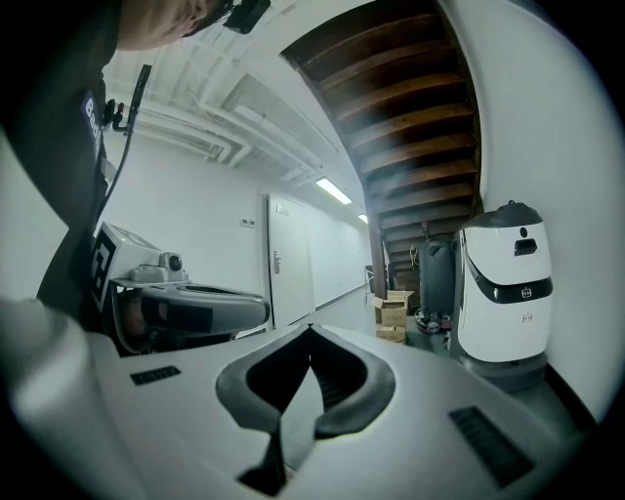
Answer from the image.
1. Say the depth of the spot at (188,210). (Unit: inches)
approx. 49.2 in
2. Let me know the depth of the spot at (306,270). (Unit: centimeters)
approx. 254.5 cm
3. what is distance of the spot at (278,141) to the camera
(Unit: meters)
approx. 1.532 m
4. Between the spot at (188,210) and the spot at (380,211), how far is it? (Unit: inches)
approx. 85.0 in
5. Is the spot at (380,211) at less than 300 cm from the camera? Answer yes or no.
yes
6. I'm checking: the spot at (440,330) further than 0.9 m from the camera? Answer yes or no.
yes
